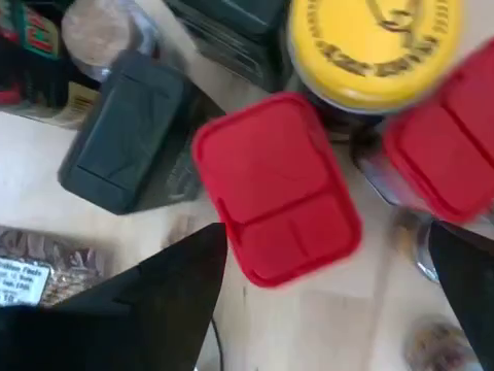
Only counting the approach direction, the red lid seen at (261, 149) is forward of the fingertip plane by 0.02 metres.
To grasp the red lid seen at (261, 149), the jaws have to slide left.
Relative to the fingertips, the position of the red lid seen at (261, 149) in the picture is higher.
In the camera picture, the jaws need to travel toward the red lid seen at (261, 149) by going up.
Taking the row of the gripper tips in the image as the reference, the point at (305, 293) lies below it.
